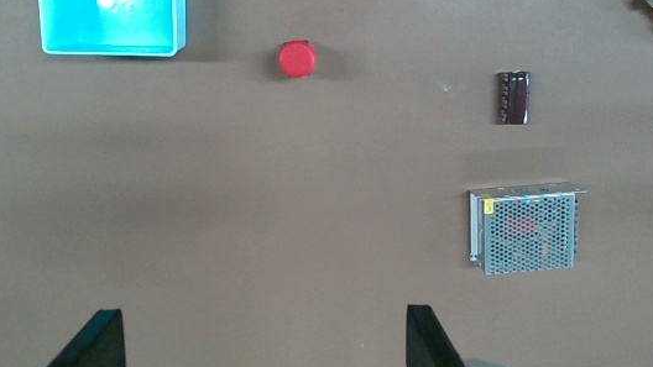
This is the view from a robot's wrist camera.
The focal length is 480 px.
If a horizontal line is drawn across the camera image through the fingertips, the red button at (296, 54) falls above it.
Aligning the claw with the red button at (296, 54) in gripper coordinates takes 0.8 centimetres to the right and 11.8 centimetres up.
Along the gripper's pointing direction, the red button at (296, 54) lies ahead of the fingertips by 34.9 centimetres.
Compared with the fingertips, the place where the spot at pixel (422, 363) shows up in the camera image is lower.
